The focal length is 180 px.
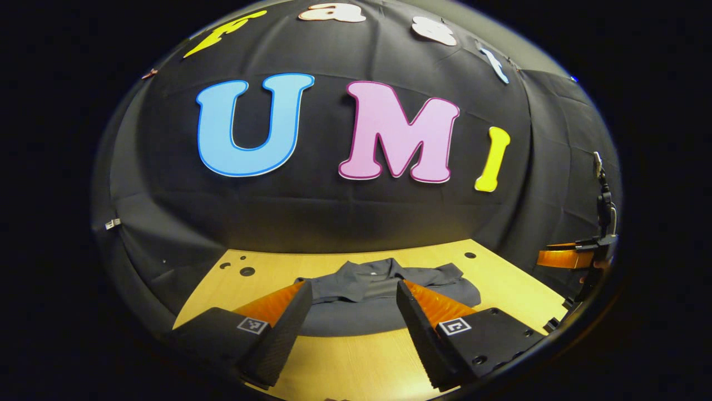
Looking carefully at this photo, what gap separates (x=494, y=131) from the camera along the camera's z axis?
458 mm

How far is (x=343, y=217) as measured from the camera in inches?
20.68

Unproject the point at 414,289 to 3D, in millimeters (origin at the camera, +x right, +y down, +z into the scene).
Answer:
(47, 76, 121)

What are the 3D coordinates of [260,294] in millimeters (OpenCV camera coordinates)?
(-265, 286, 385)

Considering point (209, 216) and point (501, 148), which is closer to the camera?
point (209, 216)

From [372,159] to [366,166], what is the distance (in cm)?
2.7

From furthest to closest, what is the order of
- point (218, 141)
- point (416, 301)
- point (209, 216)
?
point (209, 216) > point (218, 141) > point (416, 301)

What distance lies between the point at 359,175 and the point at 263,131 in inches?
11.12

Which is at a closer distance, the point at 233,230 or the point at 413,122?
the point at 413,122

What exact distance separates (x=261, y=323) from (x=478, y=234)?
88.3cm

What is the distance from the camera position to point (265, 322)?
66 mm

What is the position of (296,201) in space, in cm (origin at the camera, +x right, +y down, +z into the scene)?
(-16.2, -0.8, 47.1)

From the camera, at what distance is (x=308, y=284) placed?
5.48 inches

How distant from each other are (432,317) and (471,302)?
45.1 cm

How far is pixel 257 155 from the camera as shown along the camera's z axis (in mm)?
384

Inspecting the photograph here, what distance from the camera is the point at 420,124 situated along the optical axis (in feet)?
1.396

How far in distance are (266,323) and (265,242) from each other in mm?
553

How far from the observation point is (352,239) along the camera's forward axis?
1.899 ft

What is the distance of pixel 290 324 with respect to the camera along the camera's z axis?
0.080 metres

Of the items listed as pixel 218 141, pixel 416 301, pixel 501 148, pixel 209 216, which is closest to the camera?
pixel 416 301

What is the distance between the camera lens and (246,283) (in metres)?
0.417

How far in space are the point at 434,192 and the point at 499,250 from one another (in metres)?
0.621
